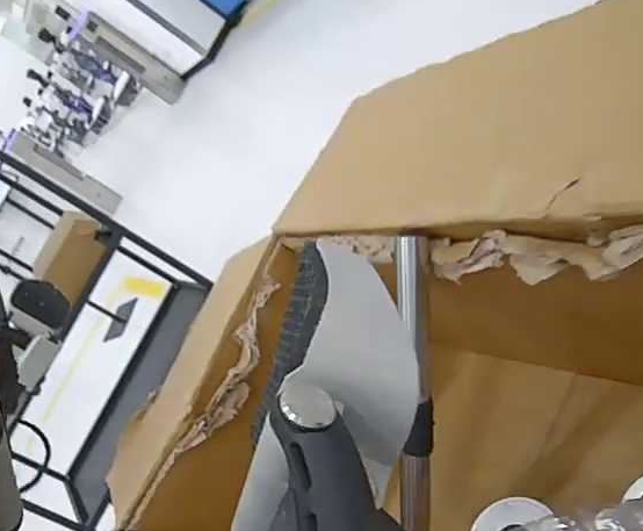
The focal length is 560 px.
Could you estimate how far the spot at pixel (534, 244) is from the camera in cm? Roughly is fine. Number only.

26

am i right that the spot at pixel (174, 445) is further from camera than the spot at pixel (331, 26)
True or false?

False.

Pick the farther one: the spot at pixel (578, 529) or the spot at pixel (138, 23).

spot at pixel (138, 23)

How far does the spot at pixel (329, 52) lie from the point of view of this shot in cm? Roughly is fine. Number only.

281

